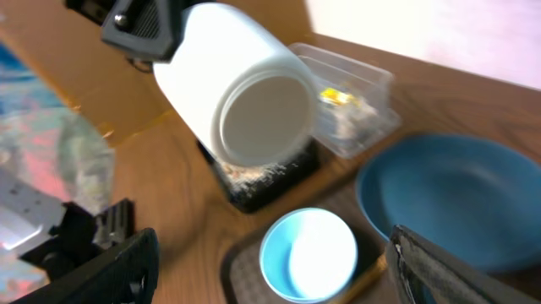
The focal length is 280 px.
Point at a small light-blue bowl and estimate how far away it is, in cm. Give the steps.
Pixel: (308, 245)
Edge pixels: (259, 255), (357, 255)
Span in the image = 357 - 259 = 98 px
Physical span ≈ 12.2 cm
Distance from the camera = focal length · physical span / span in the image = 280 · 12.2 / 98 = 34.9 cm
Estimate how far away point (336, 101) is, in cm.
57.8
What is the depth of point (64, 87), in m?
0.785
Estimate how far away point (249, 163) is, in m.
0.137
